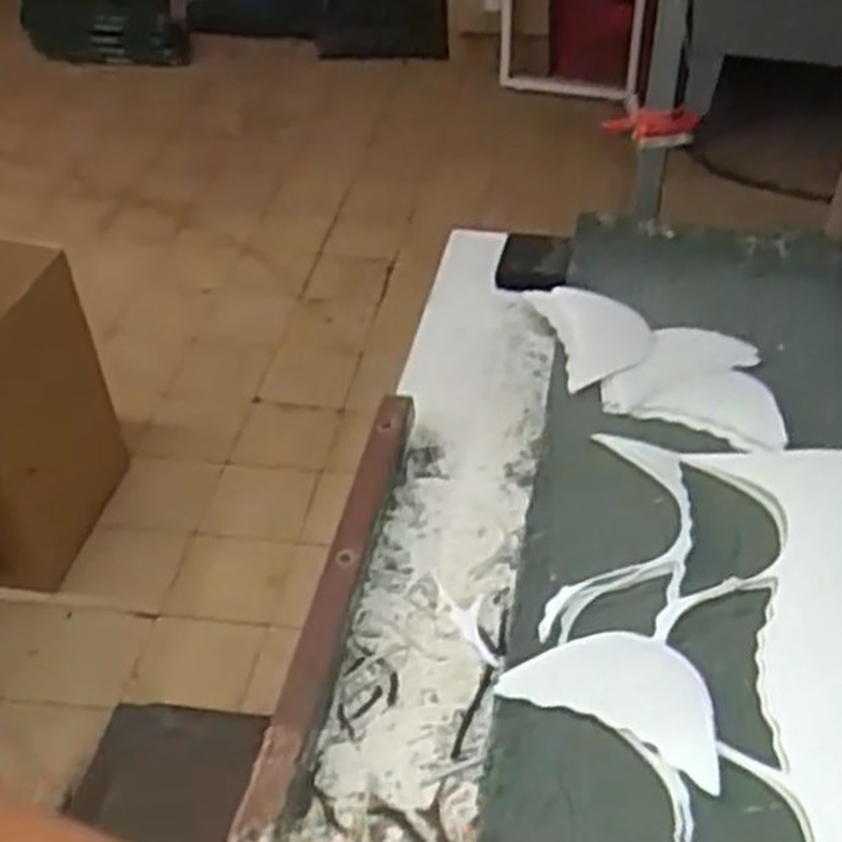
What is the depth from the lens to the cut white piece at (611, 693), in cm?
62.9
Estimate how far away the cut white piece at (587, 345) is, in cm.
88.8
